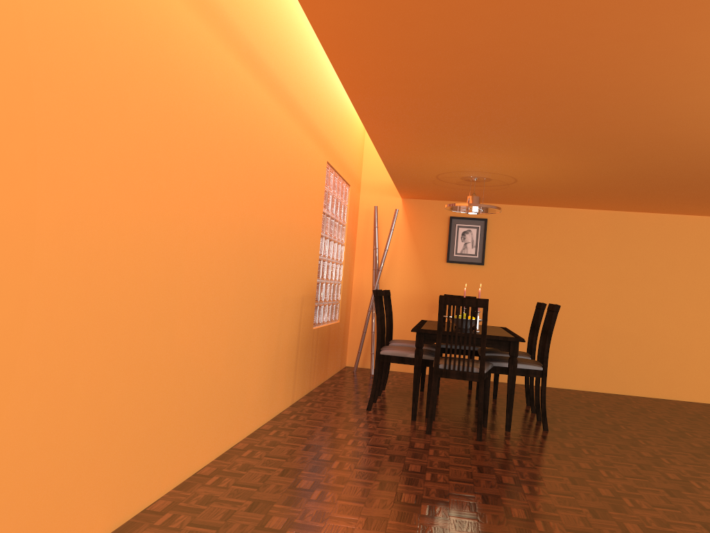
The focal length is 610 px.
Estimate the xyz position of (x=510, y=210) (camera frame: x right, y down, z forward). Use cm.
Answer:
(151, -54, 596)

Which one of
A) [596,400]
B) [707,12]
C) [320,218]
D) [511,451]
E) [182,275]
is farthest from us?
[596,400]

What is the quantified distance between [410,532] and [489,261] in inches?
164

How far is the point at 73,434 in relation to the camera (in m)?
1.66

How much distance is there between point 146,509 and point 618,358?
4.85 meters

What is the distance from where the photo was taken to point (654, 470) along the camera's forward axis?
3146mm

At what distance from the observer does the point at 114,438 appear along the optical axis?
73.7 inches

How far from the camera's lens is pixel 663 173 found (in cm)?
406

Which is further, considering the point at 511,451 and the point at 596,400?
the point at 596,400

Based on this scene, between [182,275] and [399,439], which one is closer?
[182,275]

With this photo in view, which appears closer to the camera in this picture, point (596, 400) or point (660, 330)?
point (596, 400)

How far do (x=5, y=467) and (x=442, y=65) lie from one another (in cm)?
199

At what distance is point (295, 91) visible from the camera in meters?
3.57

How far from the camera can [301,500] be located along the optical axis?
2308mm

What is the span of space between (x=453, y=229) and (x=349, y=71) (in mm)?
3604

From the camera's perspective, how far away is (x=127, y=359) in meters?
1.91

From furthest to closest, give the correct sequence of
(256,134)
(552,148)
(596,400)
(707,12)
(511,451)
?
(596,400), (552,148), (511,451), (256,134), (707,12)

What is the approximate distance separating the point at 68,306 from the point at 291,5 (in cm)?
236

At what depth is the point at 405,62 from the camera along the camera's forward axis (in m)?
2.43

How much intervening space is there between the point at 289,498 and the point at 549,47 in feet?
6.23

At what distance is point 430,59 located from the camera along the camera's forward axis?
2.38 metres

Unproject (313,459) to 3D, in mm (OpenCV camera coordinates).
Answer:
(-194, 892, 2839)

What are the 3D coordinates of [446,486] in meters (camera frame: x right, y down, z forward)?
(0.39, 0.93, 2.61)
